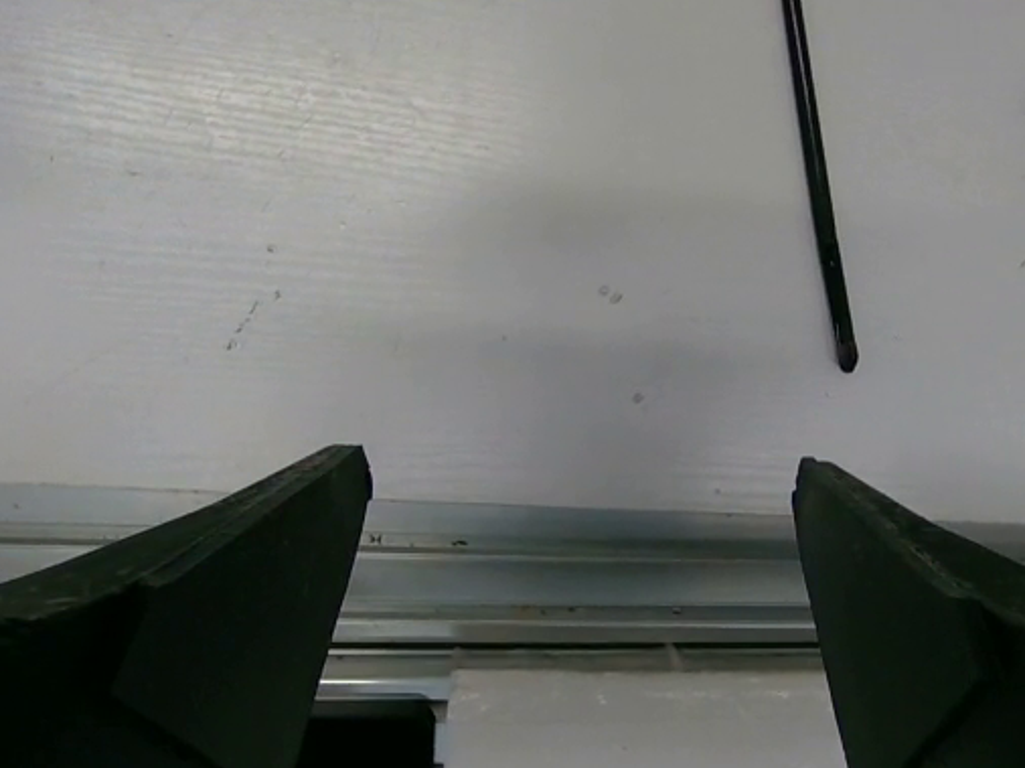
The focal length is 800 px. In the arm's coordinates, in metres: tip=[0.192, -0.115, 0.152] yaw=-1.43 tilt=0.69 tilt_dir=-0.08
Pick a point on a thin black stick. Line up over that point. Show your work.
Thin black stick: pixel (795, 21)
Spot straight below the gripper: (522, 346)
Gap right in the image ≈ 0.095 m
Gap up in the image ≈ 0.113 m
Image right, in the arm's axes = (cos(yaw), sin(yaw)) = (cos(-1.43), sin(-1.43)) = (0.140, -0.990)
Image up, in the arm's axes = (-sin(yaw), cos(yaw)) = (0.990, 0.140)
Move = gap right × image right + gap up × image up = 0.095 × (0.140, -0.990) + 0.113 × (0.990, 0.140) = (0.125, -0.078) m
Target = tip + move = (0.192, -0.115) + (0.125, -0.078) = (0.317, -0.193) m
Distance to move = √(0.125² + (-0.078)²) = 0.147 m
Lined up already (within 0.02 m)? 0.147 ≥ 0.02, so no
